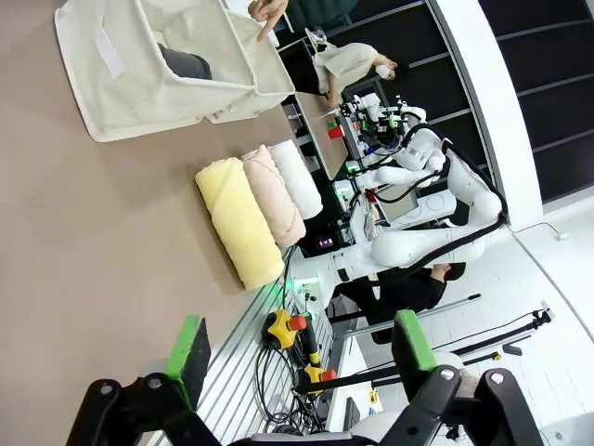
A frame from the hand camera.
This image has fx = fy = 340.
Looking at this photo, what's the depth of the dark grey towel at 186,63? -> around 17.9in
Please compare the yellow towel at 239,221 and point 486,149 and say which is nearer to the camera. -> the yellow towel at 239,221
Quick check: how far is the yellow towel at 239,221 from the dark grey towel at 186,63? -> around 10.4in
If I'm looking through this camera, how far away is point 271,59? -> around 31.1in
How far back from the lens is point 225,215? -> around 20.3in
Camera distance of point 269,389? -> around 30.1in
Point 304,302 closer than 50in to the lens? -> yes
